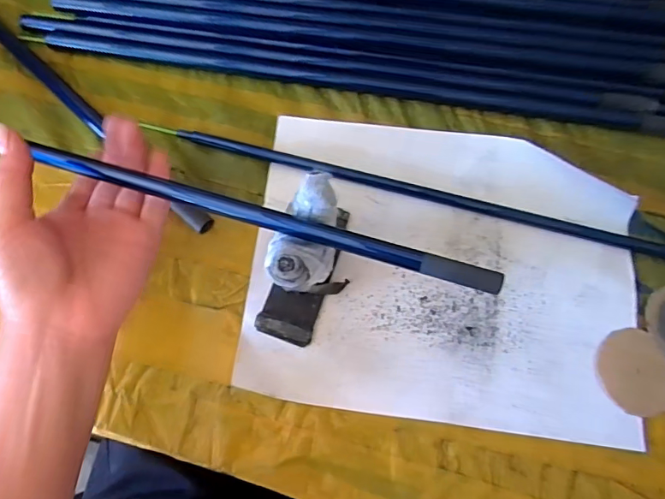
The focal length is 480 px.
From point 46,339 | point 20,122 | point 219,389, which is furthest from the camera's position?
point 20,122

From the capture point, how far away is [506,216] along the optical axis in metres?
0.380

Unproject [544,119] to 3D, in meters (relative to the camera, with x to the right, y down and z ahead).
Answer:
(0.175, -0.107, 0.406)

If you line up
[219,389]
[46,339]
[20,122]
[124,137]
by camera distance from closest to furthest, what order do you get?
[46,339] → [124,137] → [219,389] → [20,122]

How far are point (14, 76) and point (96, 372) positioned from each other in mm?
293

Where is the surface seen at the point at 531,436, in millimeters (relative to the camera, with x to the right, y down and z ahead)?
(135, 127, 328)

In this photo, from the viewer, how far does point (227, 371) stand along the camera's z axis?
13.13 inches

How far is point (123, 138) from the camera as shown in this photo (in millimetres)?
297

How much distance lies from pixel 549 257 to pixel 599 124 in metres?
0.126

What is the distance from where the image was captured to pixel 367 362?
341mm

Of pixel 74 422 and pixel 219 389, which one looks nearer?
pixel 74 422

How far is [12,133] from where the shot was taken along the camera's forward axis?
0.829 ft

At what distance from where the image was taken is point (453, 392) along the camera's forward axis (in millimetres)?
336

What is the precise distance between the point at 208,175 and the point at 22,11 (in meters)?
0.229

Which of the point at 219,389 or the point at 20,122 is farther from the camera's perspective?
the point at 20,122

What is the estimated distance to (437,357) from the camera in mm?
344

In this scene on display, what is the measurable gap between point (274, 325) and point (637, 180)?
306 millimetres

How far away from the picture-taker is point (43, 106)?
38.5 cm

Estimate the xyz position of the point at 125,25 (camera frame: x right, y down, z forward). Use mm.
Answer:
(-183, -197, 414)

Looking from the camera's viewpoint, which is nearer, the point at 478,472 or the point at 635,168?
the point at 478,472

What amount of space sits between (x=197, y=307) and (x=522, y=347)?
9.35 inches

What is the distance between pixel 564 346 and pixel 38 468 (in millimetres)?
338

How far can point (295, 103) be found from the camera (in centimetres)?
40.4
